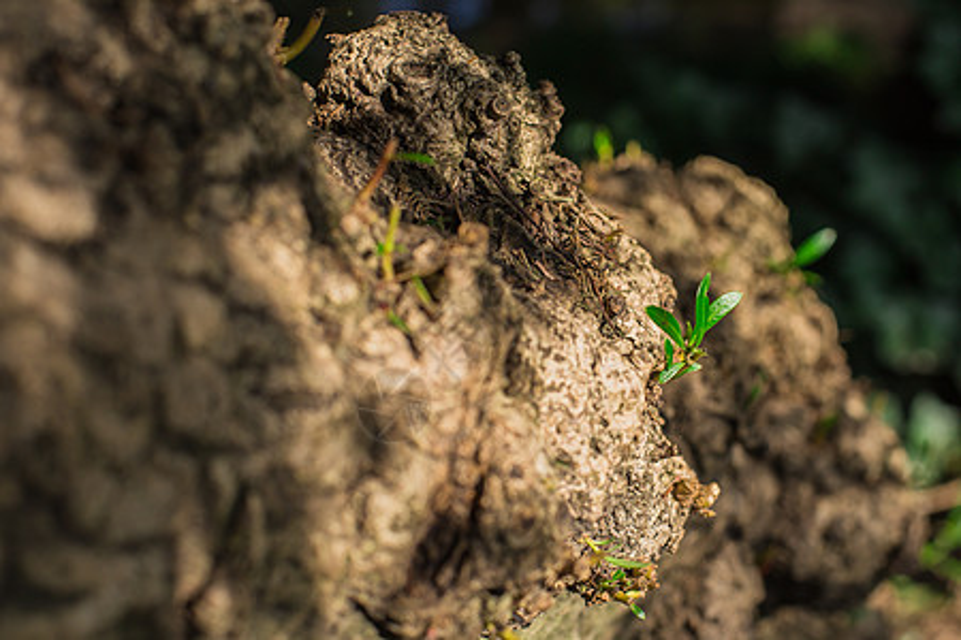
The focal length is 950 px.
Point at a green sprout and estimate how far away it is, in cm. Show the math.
Location: (690, 333)
Edges: (658, 380), (733, 291)
Apparent size = sqrt((733 - 658)**2 + (380 - 291)**2) = 116 px
Physical size ~ 3.3 cm
Depth = focal length * physical size / apparent size = 950 * 3.3 / 116 = 27.0 cm
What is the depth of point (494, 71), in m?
0.27
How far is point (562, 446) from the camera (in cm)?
23.4
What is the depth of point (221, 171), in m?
0.19
